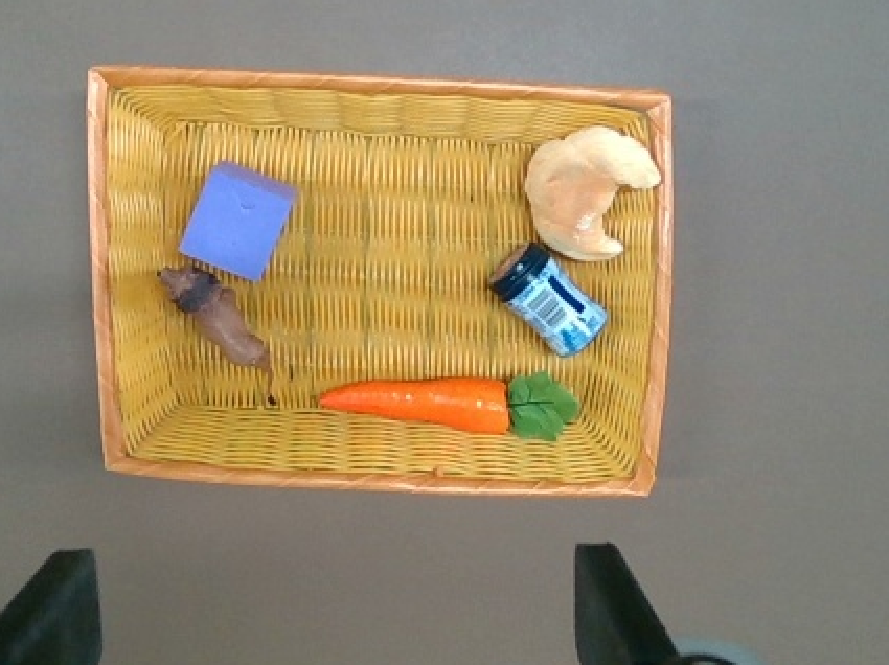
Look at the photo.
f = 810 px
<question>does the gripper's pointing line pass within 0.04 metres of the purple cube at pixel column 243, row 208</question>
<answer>No.</answer>
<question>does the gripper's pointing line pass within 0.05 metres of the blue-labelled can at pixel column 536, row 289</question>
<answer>No.</answer>
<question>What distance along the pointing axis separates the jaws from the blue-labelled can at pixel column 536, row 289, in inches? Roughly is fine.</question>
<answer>It's 16 inches.</answer>
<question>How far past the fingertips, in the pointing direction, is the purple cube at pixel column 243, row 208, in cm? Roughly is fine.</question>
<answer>Something like 39 centimetres.</answer>
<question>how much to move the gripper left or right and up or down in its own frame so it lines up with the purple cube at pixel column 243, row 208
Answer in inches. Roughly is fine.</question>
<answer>It's 3 inches left and 2 inches up.</answer>
